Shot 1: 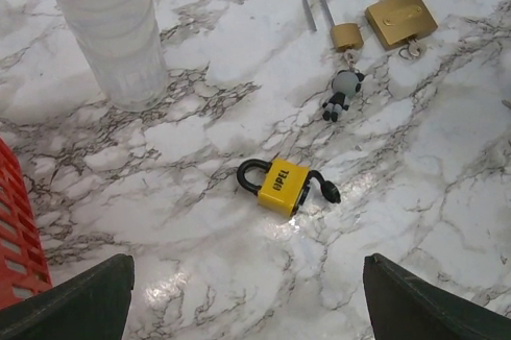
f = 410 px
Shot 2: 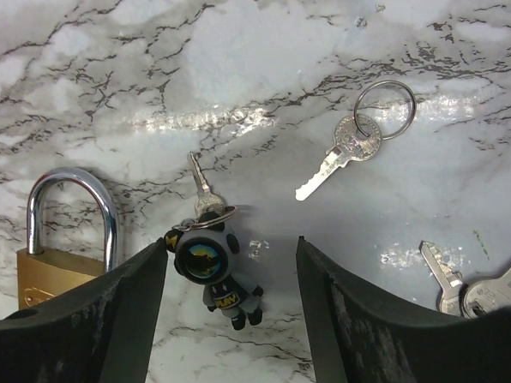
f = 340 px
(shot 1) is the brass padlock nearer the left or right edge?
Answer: Right
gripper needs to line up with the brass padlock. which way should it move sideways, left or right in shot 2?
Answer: Left
